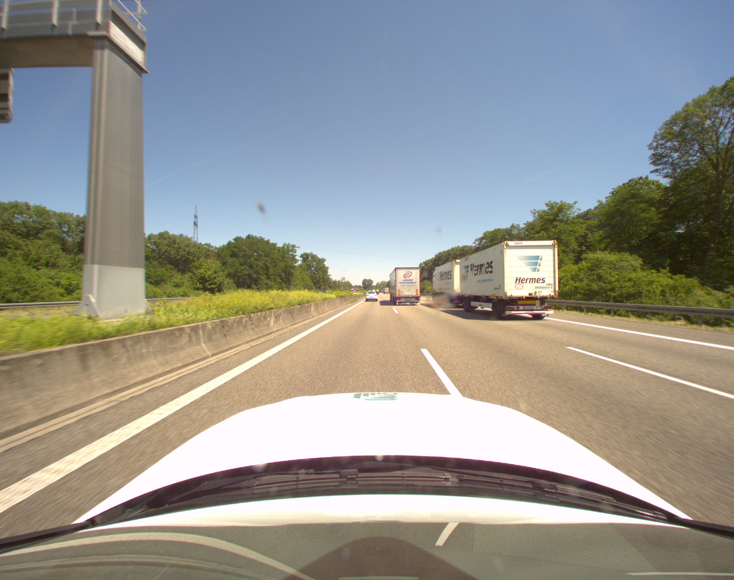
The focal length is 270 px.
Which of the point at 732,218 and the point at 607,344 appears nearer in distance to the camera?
the point at 607,344

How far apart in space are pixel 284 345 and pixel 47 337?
467cm

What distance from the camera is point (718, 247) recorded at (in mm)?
39046

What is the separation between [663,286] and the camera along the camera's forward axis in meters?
17.0

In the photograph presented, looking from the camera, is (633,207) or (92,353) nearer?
(92,353)

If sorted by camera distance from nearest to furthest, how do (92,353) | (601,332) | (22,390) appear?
1. (22,390)
2. (92,353)
3. (601,332)

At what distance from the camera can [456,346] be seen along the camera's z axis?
7.37 metres

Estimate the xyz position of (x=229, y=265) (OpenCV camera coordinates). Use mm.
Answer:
(-29985, -4817, 57606)

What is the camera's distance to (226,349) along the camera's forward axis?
23.4 feet

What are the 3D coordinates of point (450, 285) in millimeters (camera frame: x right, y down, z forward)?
(6669, -206, 23301)

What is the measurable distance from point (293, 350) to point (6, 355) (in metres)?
4.61

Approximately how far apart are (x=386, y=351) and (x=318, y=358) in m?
1.71

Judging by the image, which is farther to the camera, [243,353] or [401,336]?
[401,336]

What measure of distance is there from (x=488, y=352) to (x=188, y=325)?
6.94m

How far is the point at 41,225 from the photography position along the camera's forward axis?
63.0 metres

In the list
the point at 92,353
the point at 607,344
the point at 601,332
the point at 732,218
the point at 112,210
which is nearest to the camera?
the point at 92,353

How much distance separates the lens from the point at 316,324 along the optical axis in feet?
42.4

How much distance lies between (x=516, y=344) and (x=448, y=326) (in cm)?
387

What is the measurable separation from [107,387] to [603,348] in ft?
33.3

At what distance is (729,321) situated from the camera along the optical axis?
1161 centimetres

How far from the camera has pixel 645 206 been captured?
4009 centimetres

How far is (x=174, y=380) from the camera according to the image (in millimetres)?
4880

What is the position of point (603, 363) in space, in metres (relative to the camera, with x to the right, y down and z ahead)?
(4.65, 1.48, 5.52)
